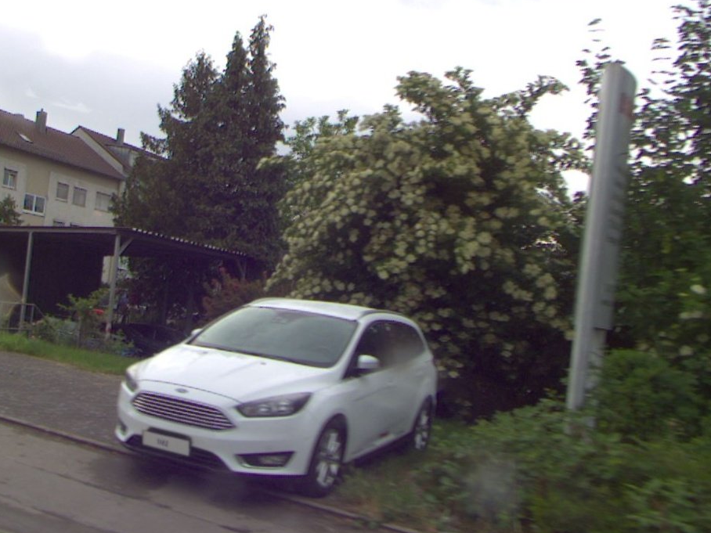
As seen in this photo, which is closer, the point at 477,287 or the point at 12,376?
the point at 12,376

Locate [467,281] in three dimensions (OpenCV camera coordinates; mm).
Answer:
(1592, 220, 11812)

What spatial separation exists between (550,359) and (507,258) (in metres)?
1.74

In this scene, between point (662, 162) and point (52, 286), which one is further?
point (52, 286)

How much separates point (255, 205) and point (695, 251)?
70.1 feet

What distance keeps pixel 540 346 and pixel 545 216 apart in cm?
330

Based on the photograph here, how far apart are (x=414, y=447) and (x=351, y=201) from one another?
4393 mm

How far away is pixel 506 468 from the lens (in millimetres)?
5890

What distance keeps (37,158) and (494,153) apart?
4647cm

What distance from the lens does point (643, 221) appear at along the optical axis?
31.4ft

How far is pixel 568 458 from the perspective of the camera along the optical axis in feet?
18.6

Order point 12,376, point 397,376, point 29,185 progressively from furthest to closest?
point 29,185 → point 12,376 → point 397,376

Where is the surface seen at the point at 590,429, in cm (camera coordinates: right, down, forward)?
(194, 133, 688)

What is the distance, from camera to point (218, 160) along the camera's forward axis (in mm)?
29157

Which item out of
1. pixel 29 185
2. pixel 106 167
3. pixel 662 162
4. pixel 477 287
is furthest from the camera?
pixel 106 167

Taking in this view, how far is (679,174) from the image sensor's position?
29.9 feet

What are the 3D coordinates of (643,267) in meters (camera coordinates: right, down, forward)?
(3.26, 0.02, 9.65)

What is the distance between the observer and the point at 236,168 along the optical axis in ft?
95.9

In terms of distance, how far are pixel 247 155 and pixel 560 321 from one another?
21.2m

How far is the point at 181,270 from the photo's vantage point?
31689 mm

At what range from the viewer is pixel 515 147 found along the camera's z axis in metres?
11.6

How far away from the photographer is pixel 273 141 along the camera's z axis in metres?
30.5
